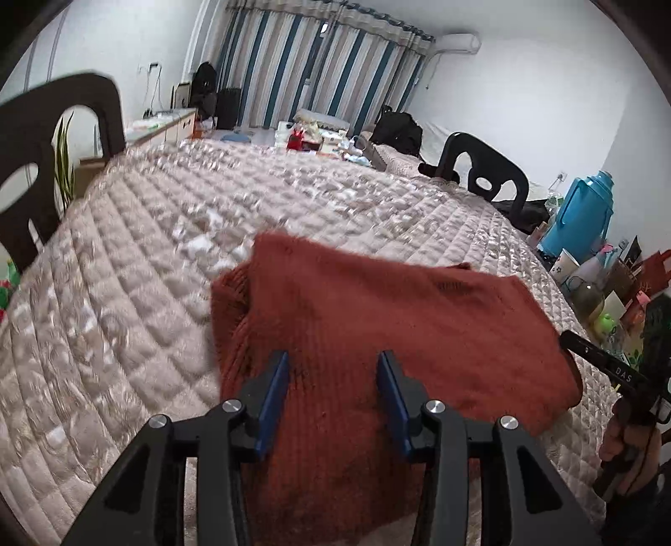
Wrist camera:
I need to know which of the quilted beige table cover @ [147, 252] and the spot at pixel [360, 400] is farther from the camera. Use a full sentence.

Of the quilted beige table cover @ [147, 252] and the spot at pixel [360, 400], the more distant from the viewpoint is the quilted beige table cover @ [147, 252].

The spot at pixel [493, 365] is less than 6 centimeters from camera, true? (Y/N)

N

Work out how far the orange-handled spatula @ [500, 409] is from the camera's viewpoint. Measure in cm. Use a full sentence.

I can't tell, because I don't see any orange-handled spatula.

As seen in the photo, which lies farther from the camera: the spot at pixel [449, 278] or the spot at pixel [419, 100]? Use a full sentence.

For the spot at pixel [449, 278] versus the spot at pixel [419, 100], the deeper object is the spot at pixel [419, 100].

